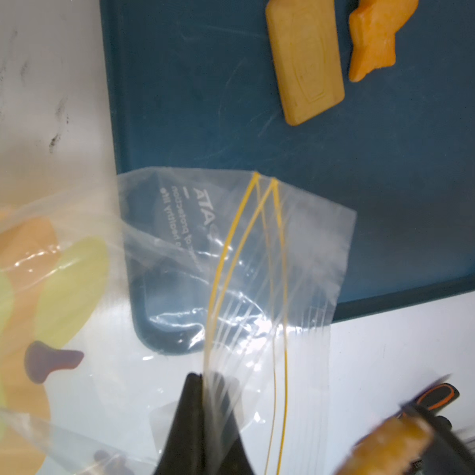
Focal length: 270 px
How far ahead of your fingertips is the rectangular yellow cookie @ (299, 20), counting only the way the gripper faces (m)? 0.100 metres in the pointing direction.
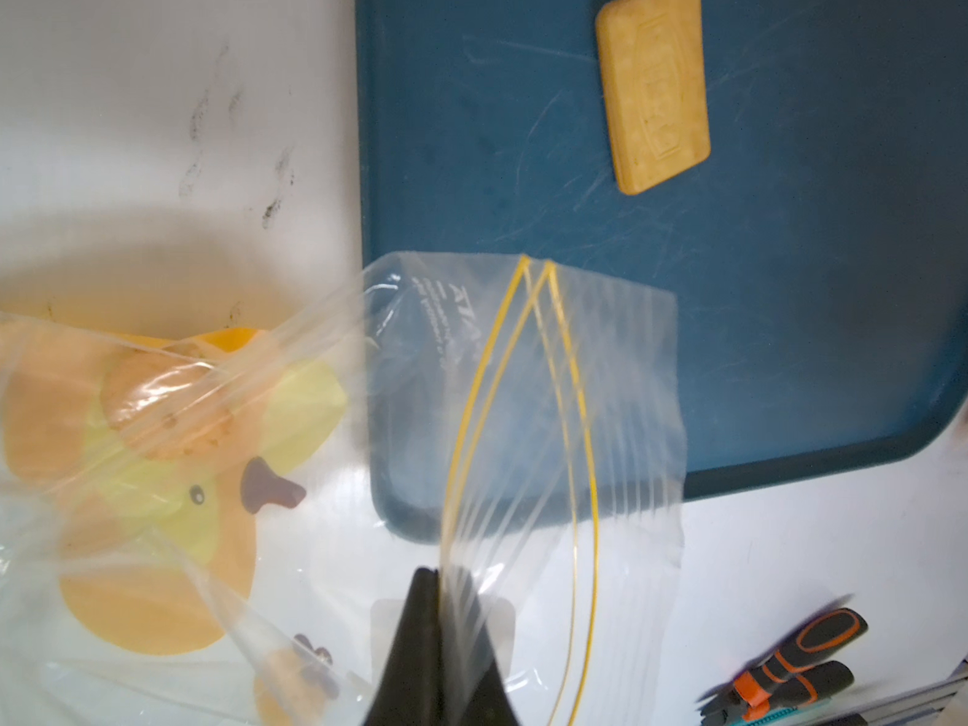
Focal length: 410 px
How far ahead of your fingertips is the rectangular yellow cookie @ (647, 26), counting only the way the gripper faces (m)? 0.100 metres in the pointing direction.
